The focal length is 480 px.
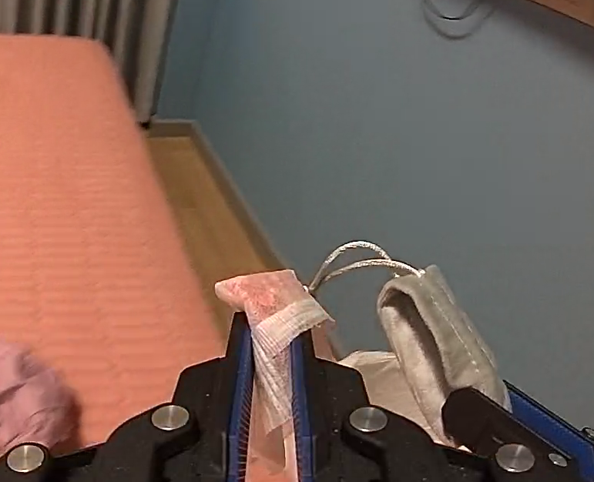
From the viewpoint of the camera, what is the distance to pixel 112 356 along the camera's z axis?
40.8 centimetres

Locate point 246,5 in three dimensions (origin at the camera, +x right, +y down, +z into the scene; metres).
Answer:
(-0.159, -0.761, 1.389)

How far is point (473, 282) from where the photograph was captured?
777mm

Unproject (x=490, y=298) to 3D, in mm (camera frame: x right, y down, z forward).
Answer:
(325, 100, 748)

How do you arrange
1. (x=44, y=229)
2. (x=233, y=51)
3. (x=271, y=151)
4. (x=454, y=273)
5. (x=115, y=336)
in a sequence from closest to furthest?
(x=115, y=336)
(x=44, y=229)
(x=454, y=273)
(x=271, y=151)
(x=233, y=51)

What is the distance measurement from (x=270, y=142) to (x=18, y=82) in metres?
0.72

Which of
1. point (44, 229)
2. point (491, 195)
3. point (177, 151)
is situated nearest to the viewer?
point (44, 229)

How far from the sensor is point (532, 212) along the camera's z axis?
666 millimetres

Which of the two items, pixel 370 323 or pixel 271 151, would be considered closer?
pixel 370 323

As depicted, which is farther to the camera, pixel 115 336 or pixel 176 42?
pixel 176 42

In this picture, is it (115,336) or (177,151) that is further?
(177,151)

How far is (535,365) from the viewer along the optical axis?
67.4cm

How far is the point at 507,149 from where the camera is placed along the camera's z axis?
694 millimetres

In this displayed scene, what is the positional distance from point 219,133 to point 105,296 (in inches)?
48.55

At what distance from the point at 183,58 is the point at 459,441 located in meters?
1.76

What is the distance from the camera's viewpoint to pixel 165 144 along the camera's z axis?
1.78 metres

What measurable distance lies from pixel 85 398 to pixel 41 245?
8.31 inches

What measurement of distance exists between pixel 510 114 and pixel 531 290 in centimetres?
27.9

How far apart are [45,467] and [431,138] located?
0.85 meters

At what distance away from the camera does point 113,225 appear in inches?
21.92

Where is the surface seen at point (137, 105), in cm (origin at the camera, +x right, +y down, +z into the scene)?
(-62.5, -53.0, 173.0)

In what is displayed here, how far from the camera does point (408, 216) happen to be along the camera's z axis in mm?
898

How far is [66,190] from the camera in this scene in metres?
0.58
